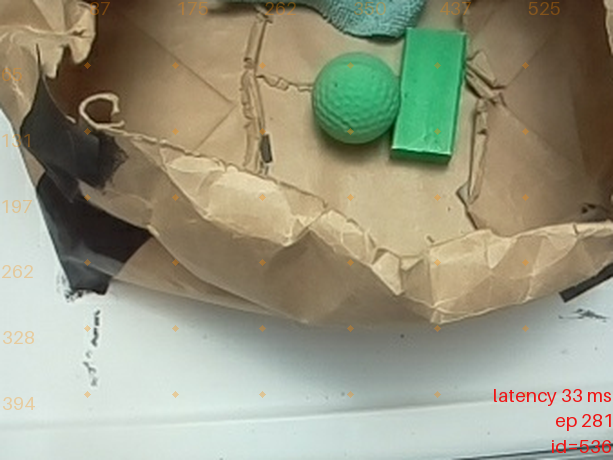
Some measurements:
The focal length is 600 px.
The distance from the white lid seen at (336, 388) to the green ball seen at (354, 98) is 0.13 meters.
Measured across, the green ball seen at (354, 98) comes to 0.04 meters.
